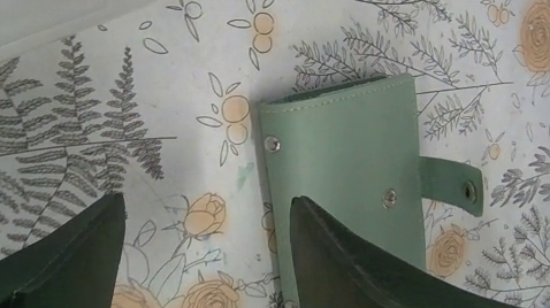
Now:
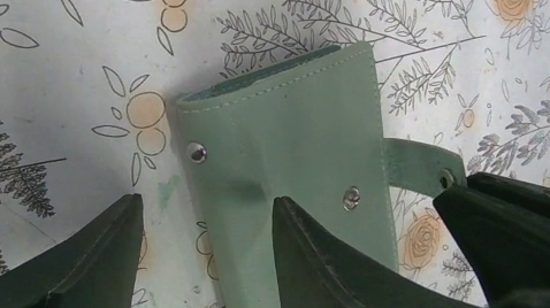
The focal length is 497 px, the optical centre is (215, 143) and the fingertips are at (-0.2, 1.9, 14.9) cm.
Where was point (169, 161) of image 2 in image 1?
[248, 150]
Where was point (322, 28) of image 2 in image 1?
[373, 61]
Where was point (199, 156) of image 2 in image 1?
[274, 147]
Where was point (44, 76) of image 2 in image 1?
[168, 75]
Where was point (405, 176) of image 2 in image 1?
[436, 189]
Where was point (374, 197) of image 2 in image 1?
[408, 202]
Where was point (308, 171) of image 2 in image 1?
[355, 172]
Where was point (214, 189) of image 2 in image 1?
[280, 176]
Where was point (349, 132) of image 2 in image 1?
[390, 146]
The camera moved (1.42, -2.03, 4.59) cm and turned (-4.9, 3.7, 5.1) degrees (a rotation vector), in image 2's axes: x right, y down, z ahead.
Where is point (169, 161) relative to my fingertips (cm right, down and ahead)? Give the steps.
Same point in image 1: (248, 150)
Lens distortion: small
With the camera's turn undone = (248, 150) rotated by (4.9, -3.7, -5.1) degrees = (215, 106)
Disparity in y = 106 - 161 = -55 px
Pixels from centre = 106 - 143 = -37 px
Depth = (focal length × move down - pixels from centre × move ahead) / disparity = (497 × (-2.03) - (-37) × 4.59) / (-55) = (-1008.91 - (-169.83)) / (-55) = -839.08 / (-55) = 15.3 cm
Right of the camera = (x - centre x) × depth / focal length = (169 - 215) × 15.3 / 497 = -1.4 cm
Down from the camera = (y - centre y) × depth / focal length = (161 - 143) × 15.3 / 497 = 0.6 cm
Offset = (right, down, depth) - fingertips = (-1.4, 0.6, 15.3) - (-0.2, 1.9, 14.9) = (-1.2, -1.3, 0.4) cm
Between the fingers? maybe
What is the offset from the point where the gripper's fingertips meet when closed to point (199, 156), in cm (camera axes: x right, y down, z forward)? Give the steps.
Same point in image 1: (274, 147)
Lens distortion: small
With the camera's turn undone = (274, 147) rotated by (4.9, -3.7, -5.1) degrees = (240, 101)
Disparity in y = 101 - 156 = -55 px
Pixels from centre = 101 - 143 = -42 px
Depth = (focal length × move down - pixels from centre × move ahead) / disparity = (497 × (-2.03) - (-42) × 4.59) / (-55) = (-1008.91 - (-192.78)) / (-55) = -816.13 / (-55) = 14.8 cm
Right of the camera = (x - centre x) × depth / focal length = (199 - 215) × 14.8 / 497 = -0.5 cm
Down from the camera = (y - centre y) × depth / focal length = (156 - 143) × 14.8 / 497 = 0.4 cm
Offset = (right, down, depth) - fingertips = (-0.5, 0.4, 14.8) - (-0.2, 1.9, 14.9) = (-0.3, -1.5, -0.1) cm
Between the fingers? maybe
